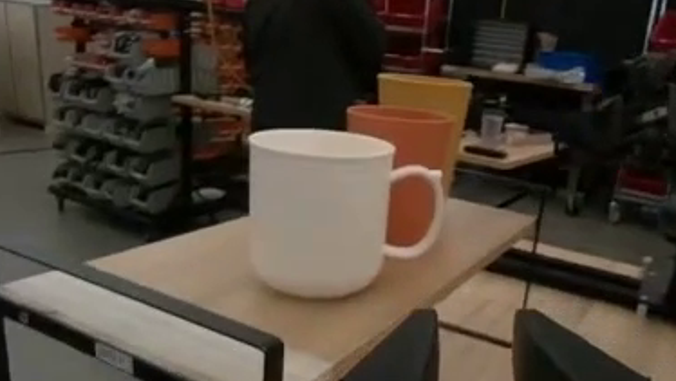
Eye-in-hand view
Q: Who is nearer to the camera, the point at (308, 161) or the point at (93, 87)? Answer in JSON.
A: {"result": "point at (308, 161)"}
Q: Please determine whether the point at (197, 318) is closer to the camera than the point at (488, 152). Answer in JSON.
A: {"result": true}
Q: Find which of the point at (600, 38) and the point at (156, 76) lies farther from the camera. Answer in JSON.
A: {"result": "point at (600, 38)"}
